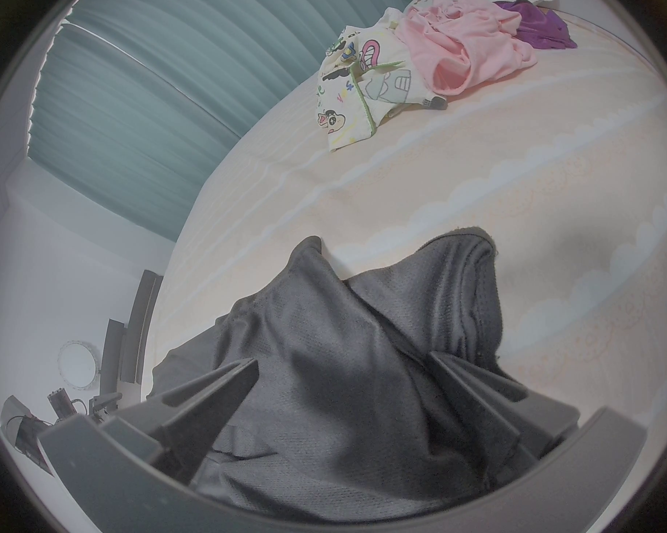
The distance from the camera to pixel <481, 321> is 0.065m.
The distance from the camera to pixel <329, 147> is 0.191m.
The distance from the camera to pixel <414, 302> is 0.081m.
The distance from the camera to pixel <311, 230> is 0.154m.
The distance from the camera to pixel <251, 125> is 1.171m.
